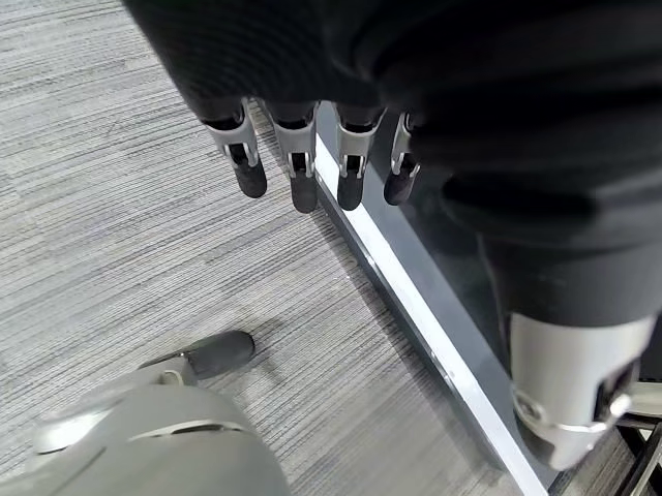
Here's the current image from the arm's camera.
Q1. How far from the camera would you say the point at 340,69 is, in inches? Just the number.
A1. 2.5

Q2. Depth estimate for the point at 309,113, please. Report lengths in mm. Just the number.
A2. 127

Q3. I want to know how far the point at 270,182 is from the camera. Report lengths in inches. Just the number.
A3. 24.9

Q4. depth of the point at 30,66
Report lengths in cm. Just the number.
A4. 55.6

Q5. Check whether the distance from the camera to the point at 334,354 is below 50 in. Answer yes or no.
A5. Yes.

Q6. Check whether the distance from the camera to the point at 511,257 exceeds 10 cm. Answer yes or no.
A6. No.

